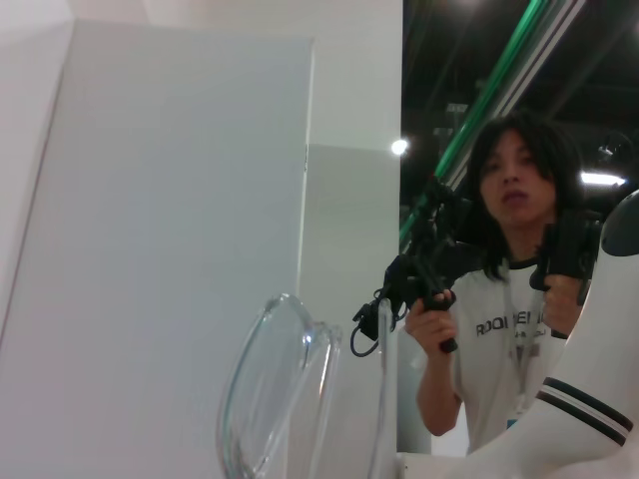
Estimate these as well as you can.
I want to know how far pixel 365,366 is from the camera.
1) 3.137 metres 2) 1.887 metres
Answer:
2)
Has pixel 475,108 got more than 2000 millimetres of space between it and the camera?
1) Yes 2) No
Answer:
1)
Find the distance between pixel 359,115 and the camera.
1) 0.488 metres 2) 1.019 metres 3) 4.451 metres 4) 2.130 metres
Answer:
4)
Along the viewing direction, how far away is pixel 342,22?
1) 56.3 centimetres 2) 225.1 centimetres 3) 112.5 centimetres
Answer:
2)
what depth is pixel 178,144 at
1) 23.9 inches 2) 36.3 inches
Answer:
2)
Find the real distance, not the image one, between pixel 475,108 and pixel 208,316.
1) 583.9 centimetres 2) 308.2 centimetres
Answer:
2)
